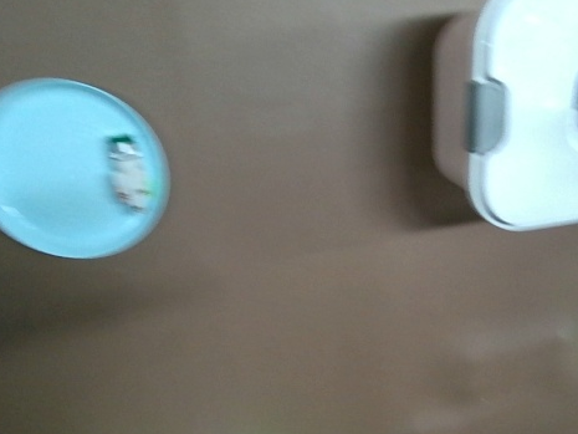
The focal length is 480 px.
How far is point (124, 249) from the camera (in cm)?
55.5
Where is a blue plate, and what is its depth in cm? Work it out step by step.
Position in the image: (35, 148)
Edge pixels: (38, 249), (92, 87)
Size in pixels = √((92 - 38)² + (249 - 87)²) = 171 px
Real size ≈ 18.2 cm
Distance from the camera = focal length × real size / size in pixels = 480 × 18.2 / 171 = 51.1 cm
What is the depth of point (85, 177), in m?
0.513
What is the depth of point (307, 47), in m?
0.527
